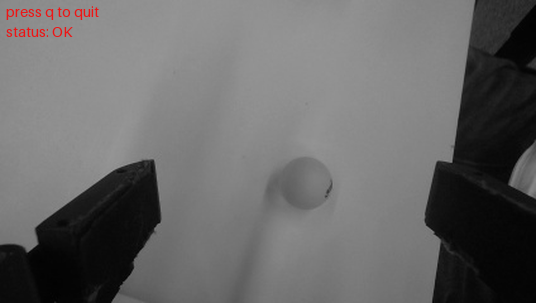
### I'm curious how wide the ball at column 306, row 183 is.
4 cm

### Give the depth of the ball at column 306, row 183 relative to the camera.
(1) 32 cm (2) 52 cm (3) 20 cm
3

